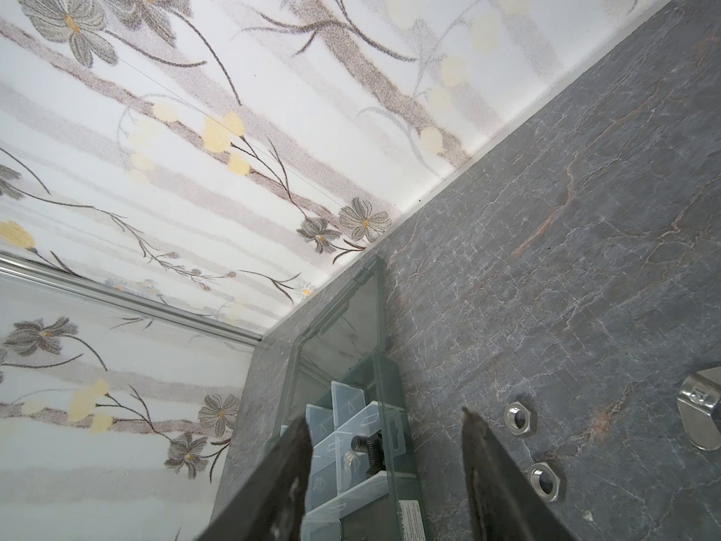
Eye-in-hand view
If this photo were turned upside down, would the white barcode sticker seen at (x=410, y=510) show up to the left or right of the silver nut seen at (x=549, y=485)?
right
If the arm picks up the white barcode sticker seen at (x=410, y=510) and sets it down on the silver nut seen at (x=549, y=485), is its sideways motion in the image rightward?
yes
